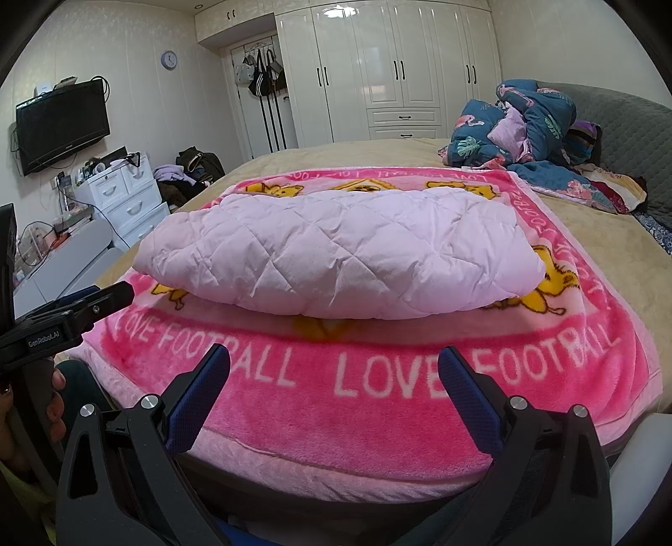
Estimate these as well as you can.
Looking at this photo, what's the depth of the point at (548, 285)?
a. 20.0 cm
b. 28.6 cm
b
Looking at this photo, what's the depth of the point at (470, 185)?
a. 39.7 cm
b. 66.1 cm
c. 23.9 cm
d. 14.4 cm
b
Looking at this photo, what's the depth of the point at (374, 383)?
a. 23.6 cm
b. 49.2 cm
a
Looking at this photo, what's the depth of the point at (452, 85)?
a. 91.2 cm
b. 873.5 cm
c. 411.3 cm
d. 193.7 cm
d
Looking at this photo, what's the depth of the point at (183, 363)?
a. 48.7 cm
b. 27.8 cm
b
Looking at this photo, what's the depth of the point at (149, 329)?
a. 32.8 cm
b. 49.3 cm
a
